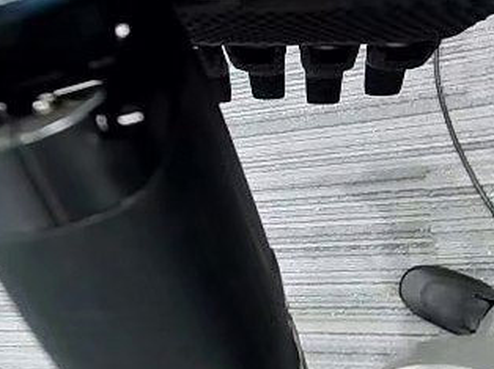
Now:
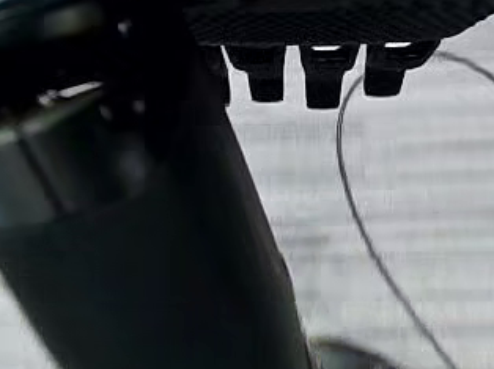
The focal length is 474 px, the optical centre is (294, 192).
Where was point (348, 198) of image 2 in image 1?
[448, 125]
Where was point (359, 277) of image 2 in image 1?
[460, 212]
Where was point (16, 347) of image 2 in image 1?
hidden
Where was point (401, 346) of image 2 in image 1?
out of view
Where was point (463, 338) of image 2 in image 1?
out of view
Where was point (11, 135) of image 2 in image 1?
on the gripper
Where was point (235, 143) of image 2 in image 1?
on the gripper
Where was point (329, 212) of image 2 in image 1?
[427, 142]
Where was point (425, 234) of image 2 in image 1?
out of view
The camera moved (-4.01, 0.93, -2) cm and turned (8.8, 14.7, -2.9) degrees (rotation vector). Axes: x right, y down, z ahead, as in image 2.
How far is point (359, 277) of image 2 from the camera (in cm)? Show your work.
Same point in image 1: (460, 212)
Lens distortion: small
Without the rotation = (460, 212) rotated by (-8.8, -14.7, 2.9) degrees = (331, 288)
Shift in x = 331 − 359 = -28 px
Pixels from centre = 331 − 294 = 37 px
Depth = (focal length × move right − pixels from centre × move ahead) ÷ shift = (474 × (-4.01) − 37 × (-2)) ÷ (-28) = (-1900.74 − (-74)) ÷ (-28) = -1826.74 ÷ (-28) = 65.2 cm
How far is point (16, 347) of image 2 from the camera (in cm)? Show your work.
Same point in image 1: hidden, so can't triangulate
Depth ≈ 64.5 cm
